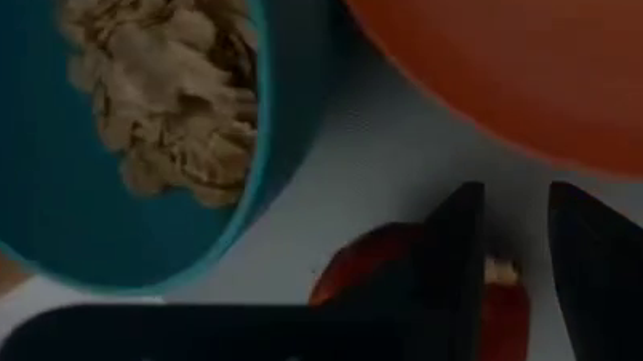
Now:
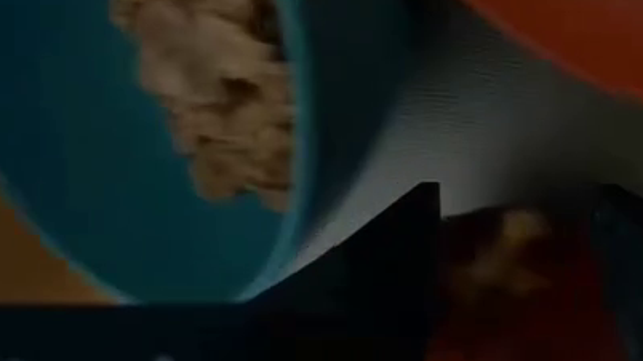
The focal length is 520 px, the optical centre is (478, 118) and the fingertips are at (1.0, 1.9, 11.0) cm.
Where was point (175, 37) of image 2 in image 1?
[140, 56]
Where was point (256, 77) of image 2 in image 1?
[211, 95]
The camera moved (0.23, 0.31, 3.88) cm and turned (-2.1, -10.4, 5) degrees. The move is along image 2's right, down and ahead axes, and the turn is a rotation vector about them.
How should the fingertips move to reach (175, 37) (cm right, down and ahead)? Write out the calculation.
Same point in image 1: (140, 56)
Lens distortion: small
With the camera's turn undone = (140, 56) rotated by (2.1, 10.4, -5) degrees = (256, 66)
Shift in x = 256 - 175 = 81 px
Pixels from centre = 256 - 478 = -222 px
Depth = (focal length · move right - pixels from centre · move ahead) / shift = (520 · 0.23 - (-222) · 3.88) / 81 = (119.6 - (-861.36)) / 81 = 980.96 / 81 = 12.1 cm
Right of the camera = (x - centre x) · depth / focal length = (175 - 478) · 12.1 / 520 = -7.1 cm
Down from the camera = (y - centre y) · depth / focal length = (37 - 118) · 12.1 / 520 = -1.9 cm
From the fingertips = (right, down, depth) - fingertips = (-7.1, -1.9, 12.1) - (1.0, 1.9, 11.0) = (-8.1, -3.8, 1.1) cm
Would closing now pinch that exact spot? no
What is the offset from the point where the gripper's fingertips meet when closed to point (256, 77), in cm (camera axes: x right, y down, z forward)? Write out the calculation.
Same point in image 1: (211, 95)
Lens distortion: small
With the camera's turn undone = (211, 95) rotated by (2.1, 10.4, -5) degrees = (319, 96)
Shift in x = 319 - 256 = 63 px
Pixels from centre = 319 - 478 = -159 px
Depth = (focal length · move right - pixels from centre · move ahead) / shift = (520 · 0.23 - (-159) · 3.88) / 63 = (119.6 - (-616.92)) / 63 = 736.52 / 63 = 11.7 cm
Right of the camera = (x - centre x) · depth / focal length = (256 - 478) · 11.7 / 520 = -5.0 cm
Down from the camera = (y - centre y) · depth / focal length = (77 - 118) · 11.7 / 520 = -0.9 cm
From the fingertips = (right, down, depth) - fingertips = (-5.0, -0.9, 11.7) - (1.0, 1.9, 11.0) = (-6.0, -2.8, 0.7) cm
Would closing now pinch that exact spot? no
